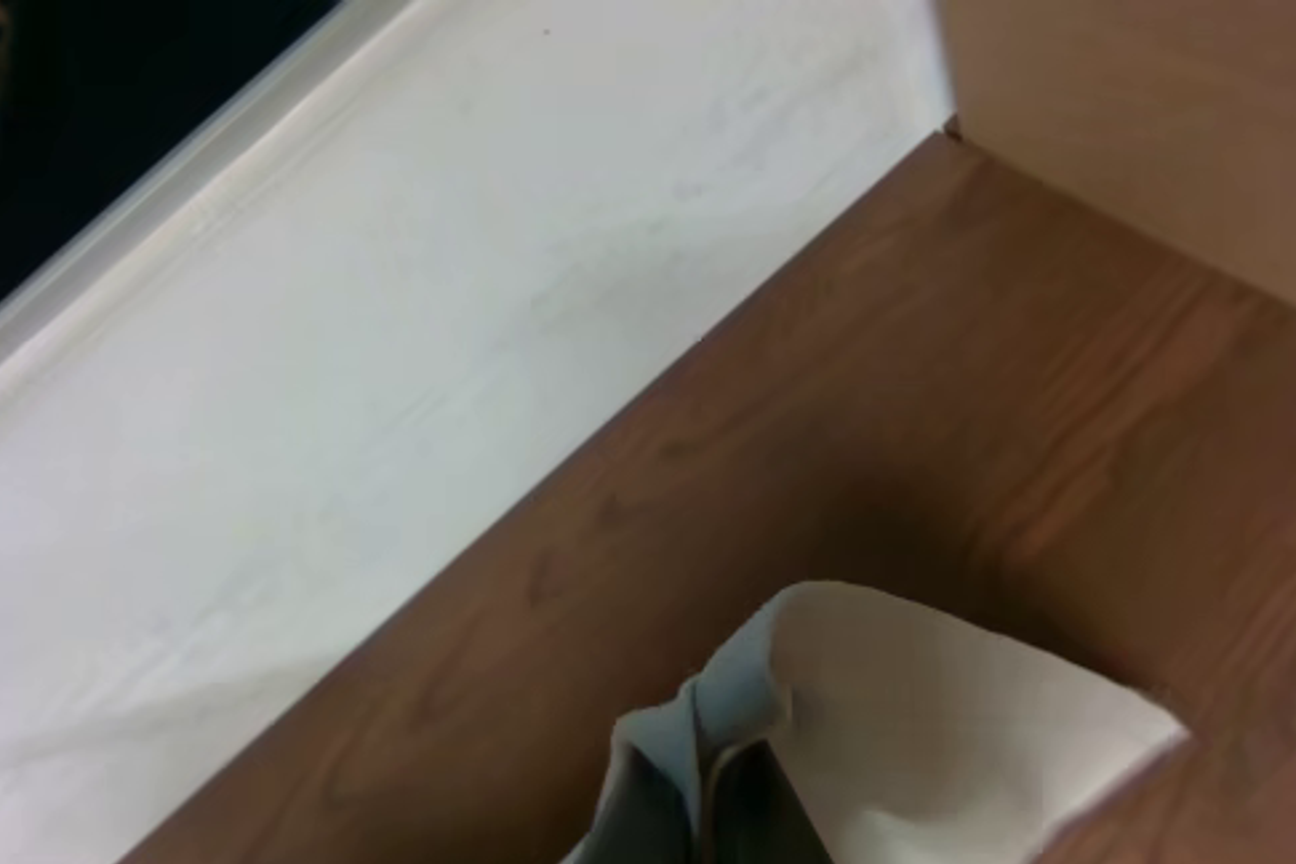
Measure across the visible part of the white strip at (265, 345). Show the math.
Physical size ≈ 37.4 cm
Edges: (128, 192), (453, 556)
Apparent size = √((453 − 128)² + (556 − 192)²) = 488 px
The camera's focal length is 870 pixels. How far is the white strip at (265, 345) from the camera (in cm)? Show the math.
Distance from the camera = focal length × physical size ÷ apparent size = 870 × 37.4 ÷ 488 = 66.7 cm
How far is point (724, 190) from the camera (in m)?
0.697
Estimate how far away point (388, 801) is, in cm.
69.8
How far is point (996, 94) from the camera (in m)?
0.695
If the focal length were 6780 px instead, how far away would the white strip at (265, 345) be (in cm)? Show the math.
Distance from the camera = focal length × physical size ÷ apparent size = 6780 × 37.4 ÷ 488 = 519.6 cm
